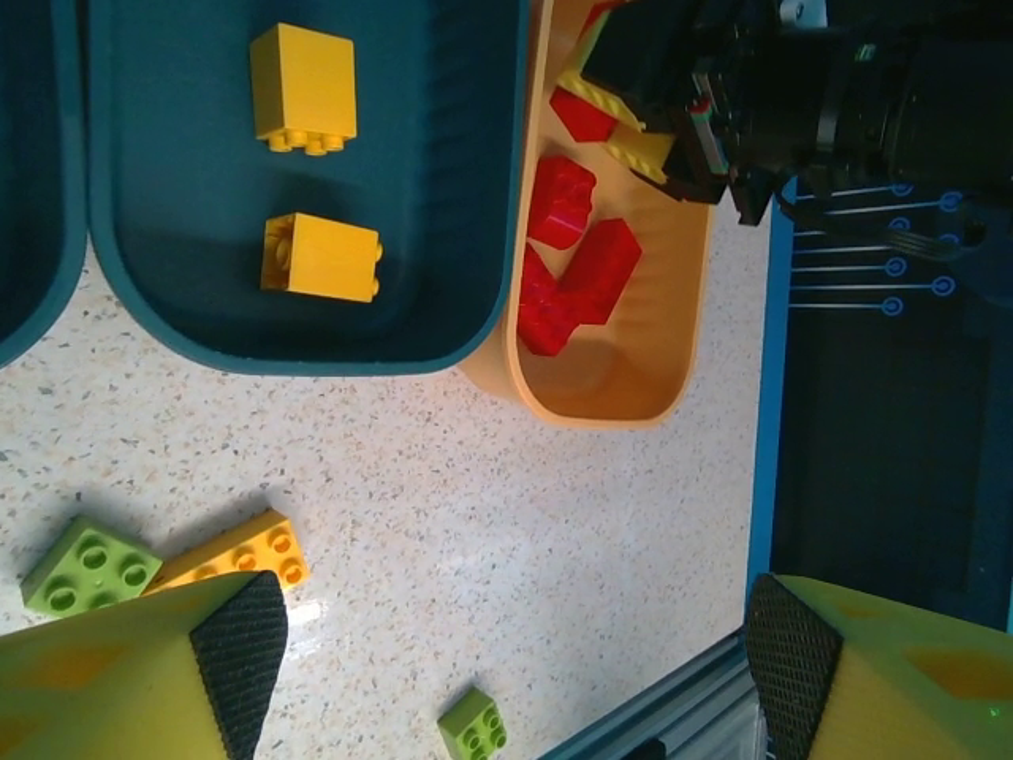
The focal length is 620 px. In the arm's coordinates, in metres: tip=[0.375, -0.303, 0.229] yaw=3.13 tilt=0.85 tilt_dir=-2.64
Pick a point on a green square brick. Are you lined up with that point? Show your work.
Green square brick: pixel (92, 569)
Going straight down, the gripper lands at: (146, 426)
Offset right in the image ≈ -0.025 m
Offset up in the image ≈ -0.046 m
Image right, in the arm's axes = (cos(yaw), sin(yaw)) = (cos(3.13), sin(3.13)) = (-1.000, 0.012)
Image up, in the arm's axes = (-sin(yaw), cos(yaw)) = (-0.012, -1.000)
Move = offset right · image right + offset up · image up = -0.025 · (-1.000, 0.012) + (-0.046) · (-0.012, -1.000) = (0.026, 0.046) m
Goal = tip + move = (0.375, -0.303) + (0.026, 0.046) = (0.401, -0.257) m
Length of the move = √(0.026² + 0.046²) = 0.053 m
Lined up (within 0.02 m)? 0.053 ≥ 0.02, so no
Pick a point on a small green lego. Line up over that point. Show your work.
Small green lego: pixel (472, 729)
Going straight down, the gripper lands at: (146, 426)
Offset right in the image ≈ 0.155 m
Offset up in the image ≈ -0.196 m
Image right, in the arm's axes = (cos(yaw), sin(yaw)) = (cos(3.13), sin(3.13)) = (-1.000, 0.012)
Image up, in the arm's axes = (-sin(yaw), cos(yaw)) = (-0.012, -1.000)
Move = offset right · image right + offset up · image up = 0.155 · (-1.000, 0.012) + (-0.196) · (-0.012, -1.000) = (-0.153, 0.198) m
Goal = tip + move = (0.375, -0.303) + (-0.153, 0.198) = (0.222, -0.105) m
Length of the move = √((-0.153)² + 0.198²) = 0.250 m
Lined up before the move (within 0.02 m)? 0.250 ≥ 0.02, so no
